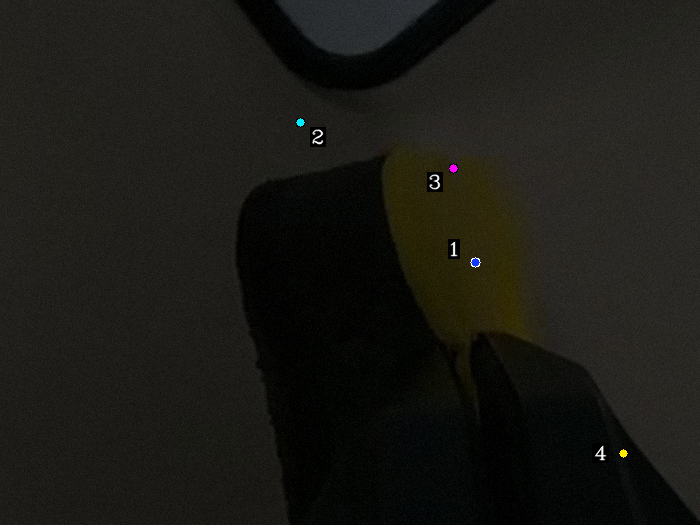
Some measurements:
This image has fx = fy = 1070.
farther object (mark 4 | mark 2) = Mark 2
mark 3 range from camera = 122 mm
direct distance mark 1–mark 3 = 15 mm
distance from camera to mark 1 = 112 mm
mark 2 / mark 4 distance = 80 mm
